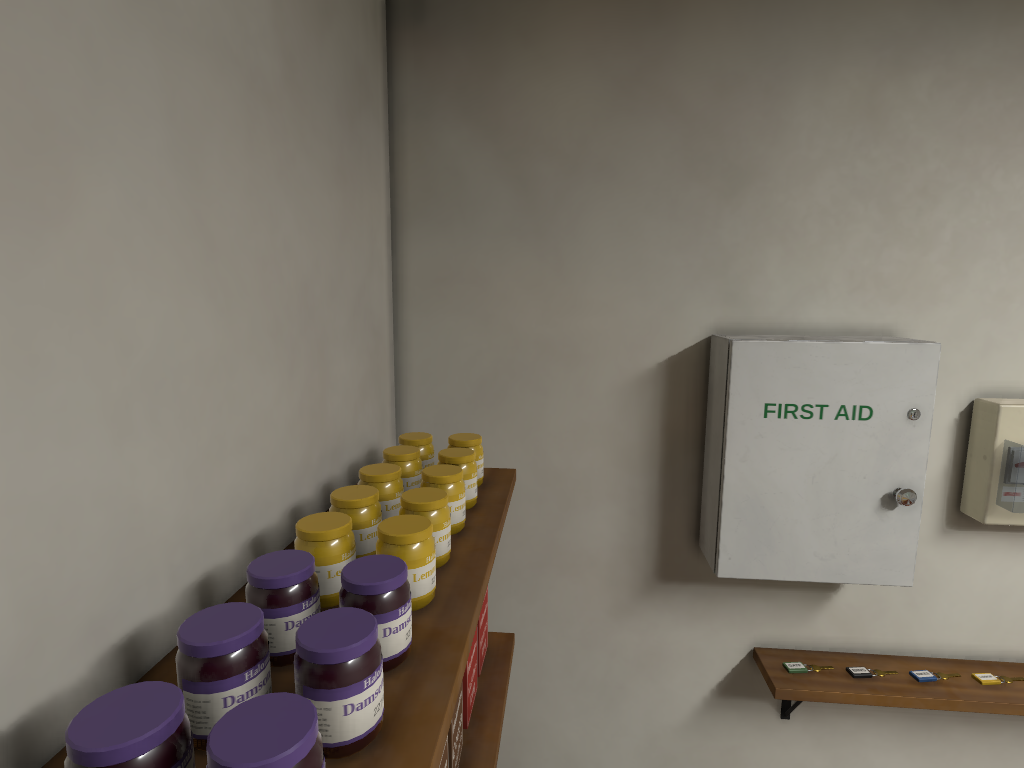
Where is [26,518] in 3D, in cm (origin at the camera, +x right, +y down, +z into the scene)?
(-33.7, 9.3, 40.5)

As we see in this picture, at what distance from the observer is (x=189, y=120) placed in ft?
1.87

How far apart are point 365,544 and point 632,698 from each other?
92.8 centimetres

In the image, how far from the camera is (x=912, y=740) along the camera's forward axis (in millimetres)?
1292

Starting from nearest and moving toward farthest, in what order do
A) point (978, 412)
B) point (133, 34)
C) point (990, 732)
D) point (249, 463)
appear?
1. point (133, 34)
2. point (249, 463)
3. point (978, 412)
4. point (990, 732)

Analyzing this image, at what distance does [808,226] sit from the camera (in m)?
1.15

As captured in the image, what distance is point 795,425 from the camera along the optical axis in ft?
3.49

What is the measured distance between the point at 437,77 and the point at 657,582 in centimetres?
116.4

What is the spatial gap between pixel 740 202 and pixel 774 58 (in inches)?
10.59

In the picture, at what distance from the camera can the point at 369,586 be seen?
50.8cm

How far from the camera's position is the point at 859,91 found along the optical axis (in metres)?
1.11

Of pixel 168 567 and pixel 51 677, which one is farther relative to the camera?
pixel 168 567

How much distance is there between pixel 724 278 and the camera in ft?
3.87

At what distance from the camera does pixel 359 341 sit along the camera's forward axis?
105.4cm

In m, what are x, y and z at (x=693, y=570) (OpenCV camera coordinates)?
(0.399, 0.410, 1.279)

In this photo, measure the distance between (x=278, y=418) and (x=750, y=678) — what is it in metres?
1.17

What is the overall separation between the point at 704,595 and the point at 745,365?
1.805 ft

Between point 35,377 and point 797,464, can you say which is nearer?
point 35,377

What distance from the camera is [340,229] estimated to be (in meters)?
0.95

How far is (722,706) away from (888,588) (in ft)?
1.47

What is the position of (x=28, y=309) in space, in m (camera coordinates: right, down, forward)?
(-0.335, -0.052, 0.403)

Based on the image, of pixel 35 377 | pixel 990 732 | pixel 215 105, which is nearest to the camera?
pixel 35 377
